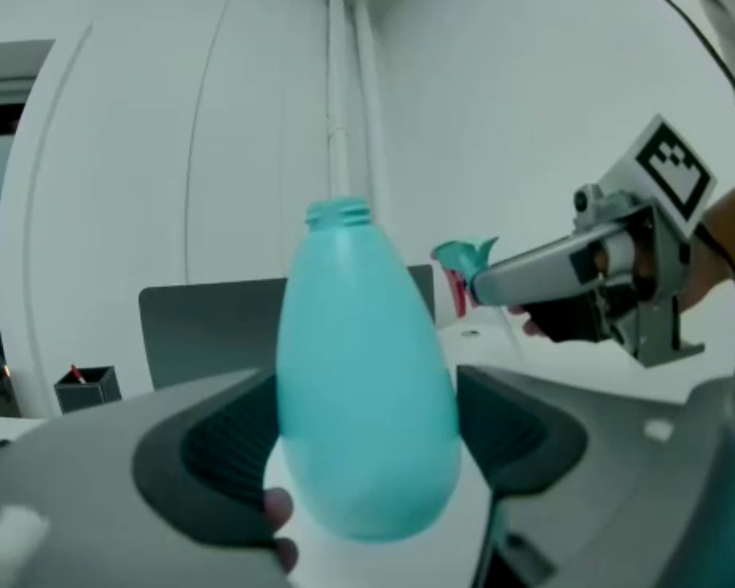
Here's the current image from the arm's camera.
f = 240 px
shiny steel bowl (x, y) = Not in this picture.
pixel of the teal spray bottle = 367,384
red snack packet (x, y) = Red snack packet not visible.
